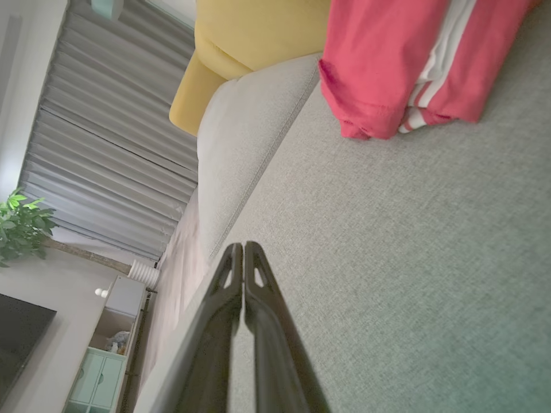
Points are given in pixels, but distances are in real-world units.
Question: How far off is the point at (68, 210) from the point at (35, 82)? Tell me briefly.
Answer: Roughly 1.55 meters in a straight line.

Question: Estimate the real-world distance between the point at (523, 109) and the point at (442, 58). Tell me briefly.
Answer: About 0.05 meters, straight-line.

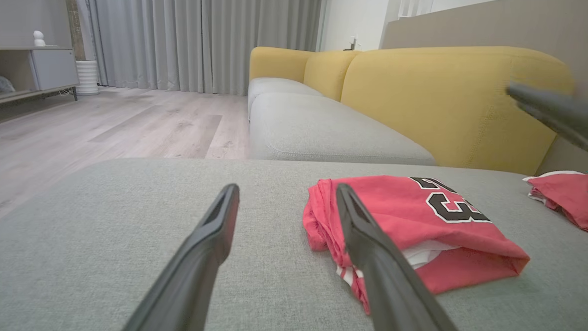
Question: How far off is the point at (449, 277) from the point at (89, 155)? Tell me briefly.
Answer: Roughly 1.62 meters in a straight line.

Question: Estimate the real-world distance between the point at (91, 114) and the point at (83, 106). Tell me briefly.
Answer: About 0.34 meters, straight-line.

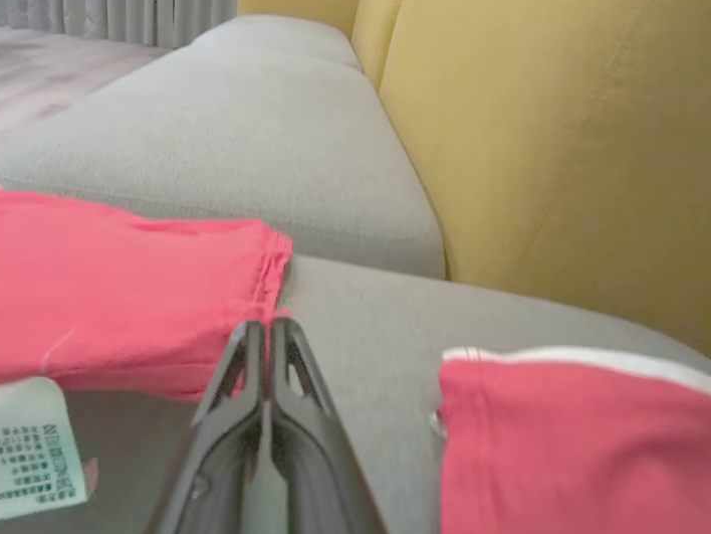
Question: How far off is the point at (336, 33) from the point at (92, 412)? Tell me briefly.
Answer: Roughly 2.25 meters in a straight line.

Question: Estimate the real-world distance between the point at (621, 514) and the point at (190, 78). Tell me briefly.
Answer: About 0.91 meters, straight-line.

